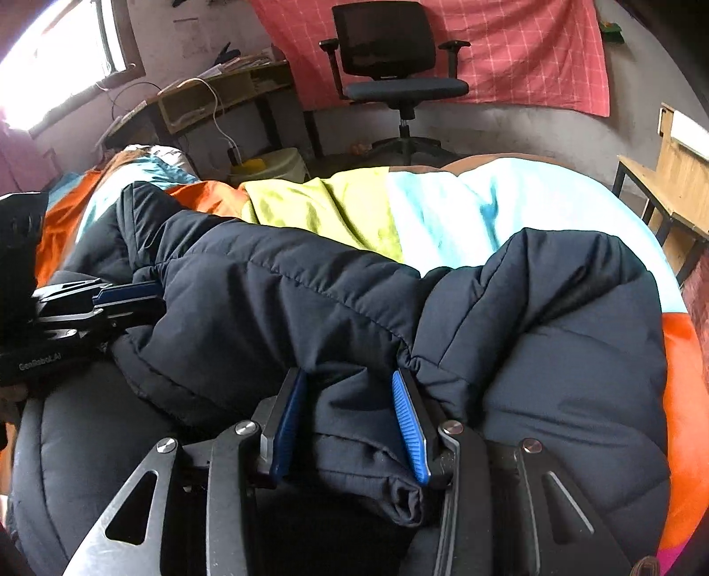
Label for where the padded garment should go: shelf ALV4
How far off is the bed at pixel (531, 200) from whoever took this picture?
18.4 cm.
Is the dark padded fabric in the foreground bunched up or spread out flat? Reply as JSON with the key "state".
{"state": "bunched up"}
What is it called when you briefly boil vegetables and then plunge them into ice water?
Blanching
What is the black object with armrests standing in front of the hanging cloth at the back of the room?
An office chair
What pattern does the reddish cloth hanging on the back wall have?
It has a grid of thin, pale crossing lines.
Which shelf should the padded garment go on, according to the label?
The padded garment should go on shelf ALV4.
